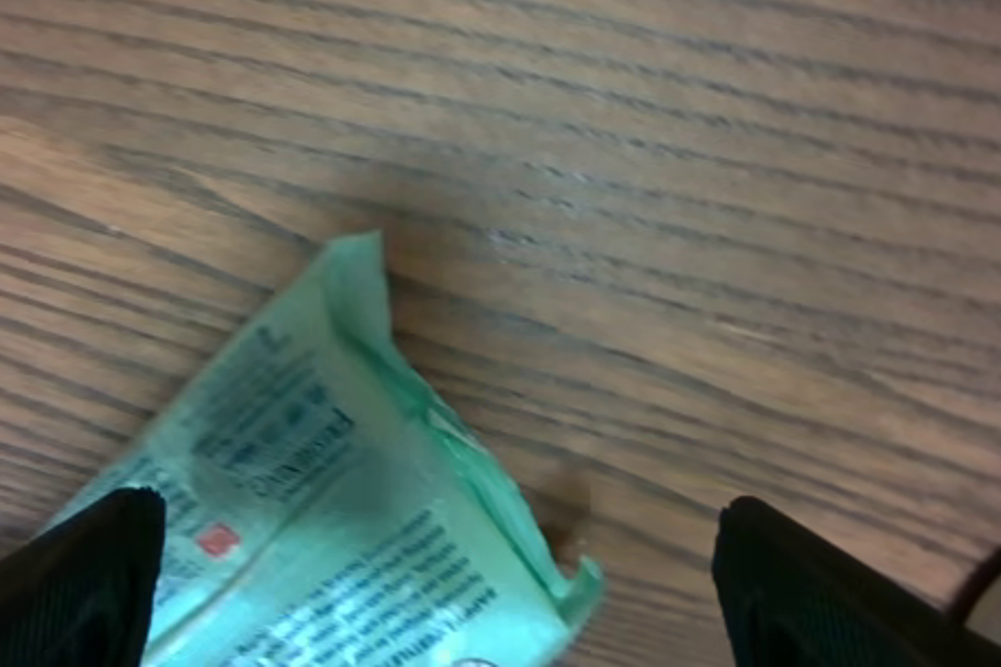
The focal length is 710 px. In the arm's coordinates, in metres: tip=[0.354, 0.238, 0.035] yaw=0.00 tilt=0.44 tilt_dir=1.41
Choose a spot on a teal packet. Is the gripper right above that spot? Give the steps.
Teal packet: pixel (358, 597)
Where the gripper would land: (428, 452)
Offset right in the image: about -0.013 m
Offset up in the image: about -0.021 m
Image right, in the arm's axes = (cos(yaw), sin(yaw)) = (cos(0.00), sin(0.00)) = (1.000, 0.000)
Image up, in the arm's axes = (-sin(yaw), cos(yaw)) = (0.000, 1.000)
Move = offset right * image right + offset up * image up = -0.013 * (1.000, 0.000) + (-0.021) * (0.000, 1.000) = (-0.013, -0.021) m
Goal = tip + move = (0.354, 0.238) + (-0.013, -0.021) = (0.341, 0.217) m
Distance to move = sqrt((-0.013)^2 + (-0.021)^2) = 0.025 m
Lined up (within 0.02 m)? 0.025 >= 0.02, so no
